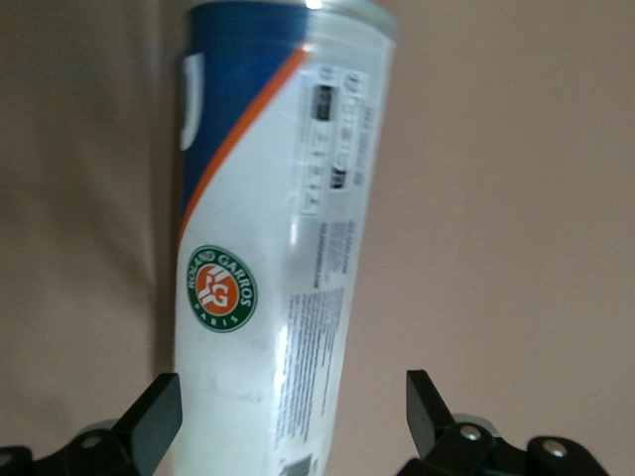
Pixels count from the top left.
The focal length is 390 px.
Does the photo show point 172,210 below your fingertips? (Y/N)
N.
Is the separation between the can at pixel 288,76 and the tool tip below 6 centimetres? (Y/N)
N.
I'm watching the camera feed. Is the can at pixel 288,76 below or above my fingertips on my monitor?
Above.
